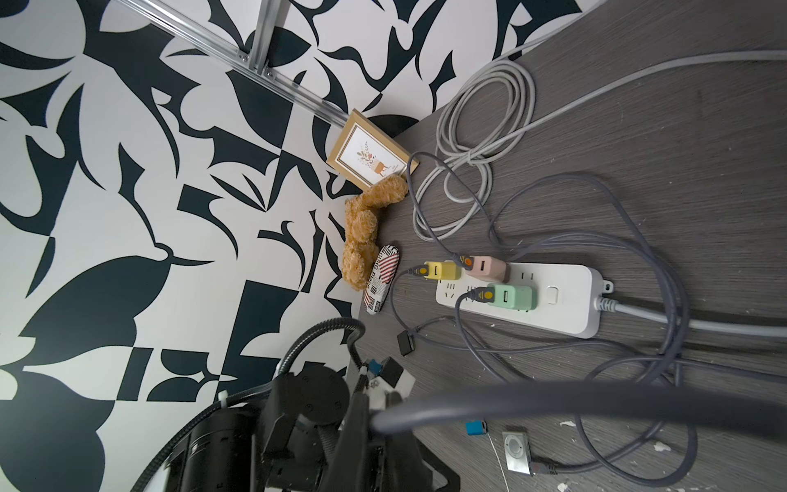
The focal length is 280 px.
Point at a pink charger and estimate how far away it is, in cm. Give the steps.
Position in the image: (490, 269)
Edges: (472, 264), (506, 273)
Span in pixels = √((506 − 472)² + (273 − 264)²) = 35 px
Physical span ≈ 4.6 cm
Depth = focal length × physical span ÷ span in pixels = 280 × 4.6 ÷ 35 = 36.8 cm
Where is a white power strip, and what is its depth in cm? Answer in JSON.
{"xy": [567, 285], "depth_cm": 31.6}
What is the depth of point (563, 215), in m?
0.362
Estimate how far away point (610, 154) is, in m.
0.334
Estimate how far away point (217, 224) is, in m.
0.635
